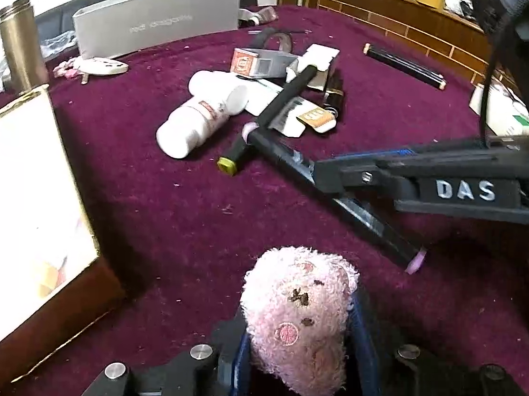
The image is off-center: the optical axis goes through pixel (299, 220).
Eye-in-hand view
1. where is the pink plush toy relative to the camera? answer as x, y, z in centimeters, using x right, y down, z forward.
(-0.2, 2.3, 9.8)
